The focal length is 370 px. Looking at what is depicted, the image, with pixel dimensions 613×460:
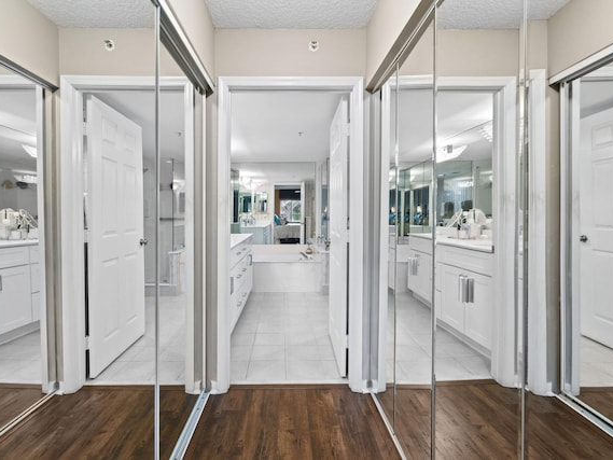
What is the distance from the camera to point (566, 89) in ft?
2.09

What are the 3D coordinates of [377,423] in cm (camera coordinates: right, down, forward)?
(41, 112, 213)

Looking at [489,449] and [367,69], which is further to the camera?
[367,69]

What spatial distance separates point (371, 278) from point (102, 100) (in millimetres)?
1912

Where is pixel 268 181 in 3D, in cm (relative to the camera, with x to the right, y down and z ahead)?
(-94, -121, 911)

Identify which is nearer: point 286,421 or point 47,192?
point 47,192

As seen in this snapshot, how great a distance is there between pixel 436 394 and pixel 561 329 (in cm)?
89

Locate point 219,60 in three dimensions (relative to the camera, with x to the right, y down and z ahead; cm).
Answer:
(-58, -113, 244)

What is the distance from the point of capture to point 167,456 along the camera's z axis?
1.68 m

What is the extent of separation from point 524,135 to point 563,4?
0.81 ft

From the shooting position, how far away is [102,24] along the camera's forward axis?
39.0 inches

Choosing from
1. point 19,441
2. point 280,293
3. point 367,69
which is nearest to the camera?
point 19,441

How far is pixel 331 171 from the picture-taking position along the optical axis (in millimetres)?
3445

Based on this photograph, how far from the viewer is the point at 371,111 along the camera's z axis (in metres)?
2.47

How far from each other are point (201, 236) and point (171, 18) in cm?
124

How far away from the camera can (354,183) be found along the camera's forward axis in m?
2.45

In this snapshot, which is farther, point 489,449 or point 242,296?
point 242,296

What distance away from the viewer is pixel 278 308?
4.70 m

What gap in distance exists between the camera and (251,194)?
8777mm

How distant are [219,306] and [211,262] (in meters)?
0.30

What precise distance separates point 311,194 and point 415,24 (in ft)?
23.0

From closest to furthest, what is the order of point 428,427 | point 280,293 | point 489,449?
1. point 489,449
2. point 428,427
3. point 280,293

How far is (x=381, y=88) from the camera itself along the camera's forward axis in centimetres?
234
